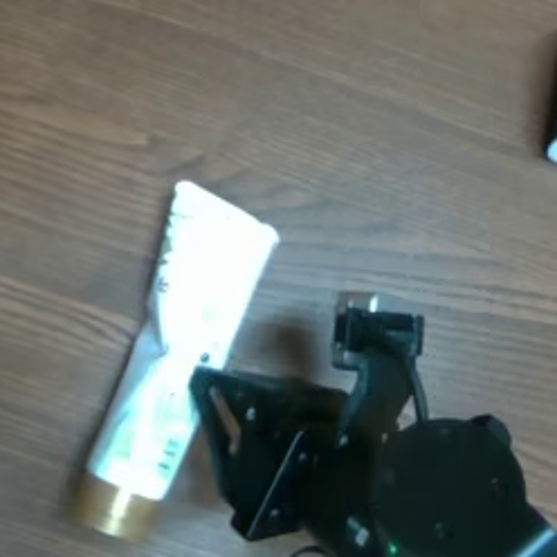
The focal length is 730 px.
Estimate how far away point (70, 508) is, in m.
0.44
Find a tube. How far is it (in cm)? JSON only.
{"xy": [216, 248], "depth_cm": 46.7}
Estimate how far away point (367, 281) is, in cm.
50.7
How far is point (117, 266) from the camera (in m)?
0.48
